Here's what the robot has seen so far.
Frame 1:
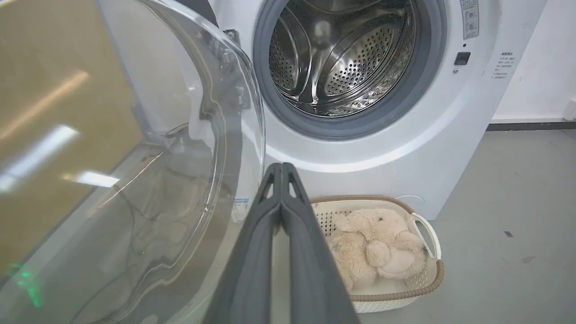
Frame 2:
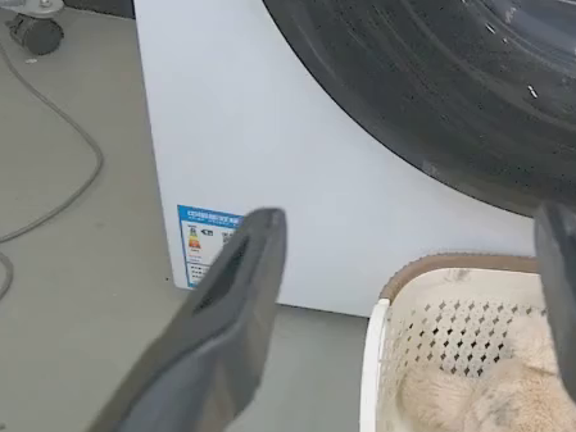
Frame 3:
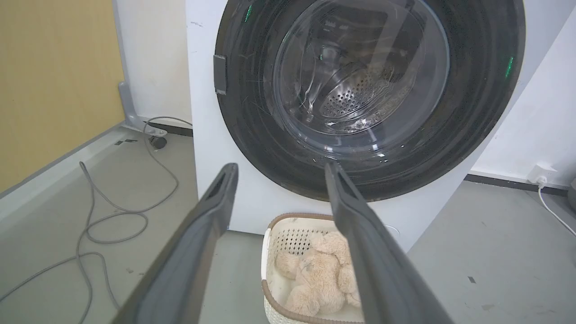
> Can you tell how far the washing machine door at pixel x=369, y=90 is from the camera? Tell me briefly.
The camera is 444mm from the washing machine door at pixel x=369, y=90.
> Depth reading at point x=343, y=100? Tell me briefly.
461mm.
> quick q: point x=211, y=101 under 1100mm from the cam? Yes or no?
Yes.
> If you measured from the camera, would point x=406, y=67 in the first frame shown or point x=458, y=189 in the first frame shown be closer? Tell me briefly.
Point x=406, y=67 in the first frame shown, I think.
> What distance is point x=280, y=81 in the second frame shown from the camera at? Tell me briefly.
It's 447mm away.
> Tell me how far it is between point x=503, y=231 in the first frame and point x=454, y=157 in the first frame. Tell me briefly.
~372mm
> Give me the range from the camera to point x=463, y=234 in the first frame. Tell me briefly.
Approximately 635mm.
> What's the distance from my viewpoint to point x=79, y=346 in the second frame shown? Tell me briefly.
Around 645mm.
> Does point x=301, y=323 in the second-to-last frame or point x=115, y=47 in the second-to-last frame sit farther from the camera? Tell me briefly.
I'd go with point x=115, y=47 in the second-to-last frame.
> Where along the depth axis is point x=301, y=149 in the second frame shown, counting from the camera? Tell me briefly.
Roughly 485mm from the viewpoint.
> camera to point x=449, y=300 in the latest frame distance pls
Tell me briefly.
Maybe 585mm.
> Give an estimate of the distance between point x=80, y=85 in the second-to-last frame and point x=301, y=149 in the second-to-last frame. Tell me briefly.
I get 573mm.
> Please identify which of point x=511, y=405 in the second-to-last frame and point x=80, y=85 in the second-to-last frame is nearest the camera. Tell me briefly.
Point x=511, y=405 in the second-to-last frame.
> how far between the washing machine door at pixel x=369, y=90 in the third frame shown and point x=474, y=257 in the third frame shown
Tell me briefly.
About 725mm.
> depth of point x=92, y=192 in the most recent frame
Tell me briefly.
It's about 735mm away.
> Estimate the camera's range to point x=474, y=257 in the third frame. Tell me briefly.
Point x=474, y=257 in the third frame sits about 718mm away.
